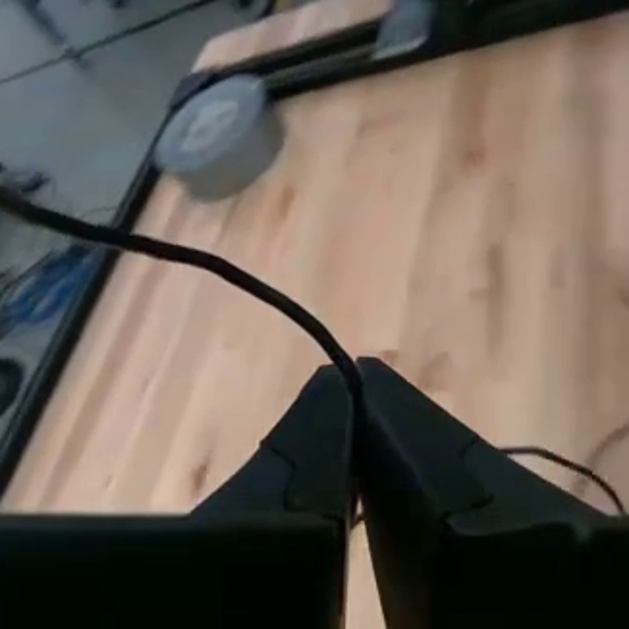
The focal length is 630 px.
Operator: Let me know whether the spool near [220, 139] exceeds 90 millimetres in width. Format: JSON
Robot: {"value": true}
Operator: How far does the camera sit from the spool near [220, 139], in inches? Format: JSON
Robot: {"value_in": 25.0}
